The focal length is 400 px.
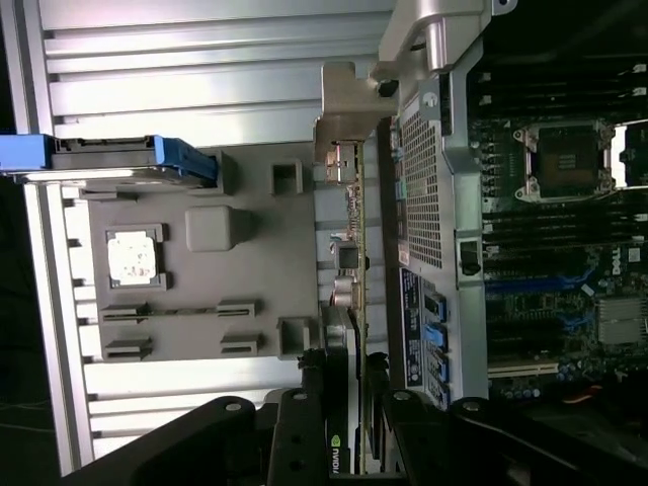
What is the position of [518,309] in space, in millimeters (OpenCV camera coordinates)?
(192, 60, 389)

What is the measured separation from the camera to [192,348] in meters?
0.398

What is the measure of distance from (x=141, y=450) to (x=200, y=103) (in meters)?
0.363

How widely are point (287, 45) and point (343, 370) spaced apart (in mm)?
339

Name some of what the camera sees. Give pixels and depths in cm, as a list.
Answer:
- gpu (354, 254): 15.0 cm

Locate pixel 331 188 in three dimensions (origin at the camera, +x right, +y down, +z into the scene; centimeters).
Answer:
(0.9, -5.8, 39.4)

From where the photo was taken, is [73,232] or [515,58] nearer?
[515,58]

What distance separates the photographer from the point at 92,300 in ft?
1.317

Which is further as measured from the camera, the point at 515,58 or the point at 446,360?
the point at 515,58

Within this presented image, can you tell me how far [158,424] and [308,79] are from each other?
381 mm

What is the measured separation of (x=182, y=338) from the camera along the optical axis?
0.396 m

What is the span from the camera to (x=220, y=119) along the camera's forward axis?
0.386 metres

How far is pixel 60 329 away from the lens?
0.401 meters

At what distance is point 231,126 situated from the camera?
38.6 centimetres

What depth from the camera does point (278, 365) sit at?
1.331ft

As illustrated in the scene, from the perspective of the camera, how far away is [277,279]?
396 millimetres

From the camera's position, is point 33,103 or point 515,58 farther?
point 33,103

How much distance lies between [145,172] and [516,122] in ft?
1.073
